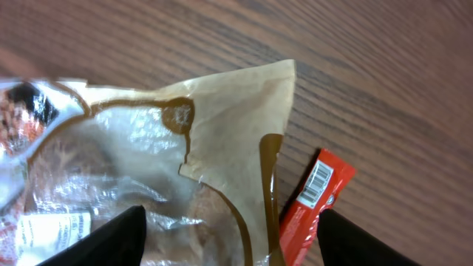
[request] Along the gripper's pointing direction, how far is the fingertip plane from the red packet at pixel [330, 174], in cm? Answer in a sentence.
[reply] The along-axis distance from the fingertips to the red packet at pixel [330, 174] works out to 7.0 centimetres.
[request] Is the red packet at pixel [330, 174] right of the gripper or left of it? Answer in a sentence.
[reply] Measured against the claw, the red packet at pixel [330, 174] lies right.
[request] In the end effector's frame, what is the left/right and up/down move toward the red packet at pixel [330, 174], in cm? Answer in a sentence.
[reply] The sideways and vertical offset from the gripper's axis to the red packet at pixel [330, 174] is 6.8 centimetres to the right and 2.7 centimetres down.
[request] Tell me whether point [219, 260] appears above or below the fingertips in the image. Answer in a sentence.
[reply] In the image, point [219, 260] is below the fingertips.
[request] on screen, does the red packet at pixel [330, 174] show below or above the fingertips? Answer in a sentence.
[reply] In the image, the red packet at pixel [330, 174] is above the fingertips.
